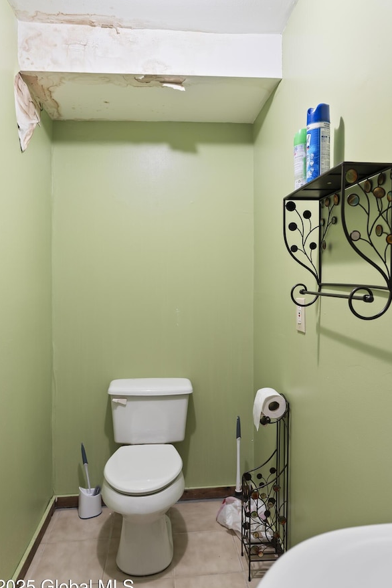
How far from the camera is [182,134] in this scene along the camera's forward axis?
87.4 inches

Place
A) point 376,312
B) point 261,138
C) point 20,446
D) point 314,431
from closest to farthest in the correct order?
point 376,312, point 314,431, point 20,446, point 261,138

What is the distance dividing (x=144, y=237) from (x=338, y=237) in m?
1.25

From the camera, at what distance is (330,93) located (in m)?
1.24

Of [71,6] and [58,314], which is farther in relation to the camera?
[58,314]

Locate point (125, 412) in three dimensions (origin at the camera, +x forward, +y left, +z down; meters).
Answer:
(2.05, 0.37, 0.63)

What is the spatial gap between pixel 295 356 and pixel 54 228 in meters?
1.47

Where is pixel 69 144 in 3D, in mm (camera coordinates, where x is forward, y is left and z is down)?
(2174, 713, -843)

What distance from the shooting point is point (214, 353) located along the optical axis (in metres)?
2.26

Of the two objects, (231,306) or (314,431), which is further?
(231,306)

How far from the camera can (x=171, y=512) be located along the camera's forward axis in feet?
7.02

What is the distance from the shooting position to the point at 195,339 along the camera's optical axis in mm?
2243

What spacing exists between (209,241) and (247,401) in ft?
3.18

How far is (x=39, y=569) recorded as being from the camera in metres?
1.71

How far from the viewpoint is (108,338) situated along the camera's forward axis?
2.20m

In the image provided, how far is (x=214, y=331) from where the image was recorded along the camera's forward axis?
225 cm

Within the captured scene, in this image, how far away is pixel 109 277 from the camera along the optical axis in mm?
2188

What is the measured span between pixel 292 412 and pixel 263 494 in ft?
1.38

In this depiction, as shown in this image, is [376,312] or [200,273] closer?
[376,312]

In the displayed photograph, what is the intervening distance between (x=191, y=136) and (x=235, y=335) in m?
1.18

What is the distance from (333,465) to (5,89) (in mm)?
1811

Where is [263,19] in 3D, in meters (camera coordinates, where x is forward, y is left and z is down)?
(1.64, -0.29, -1.16)

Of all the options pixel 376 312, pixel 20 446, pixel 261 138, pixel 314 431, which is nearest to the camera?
pixel 376 312
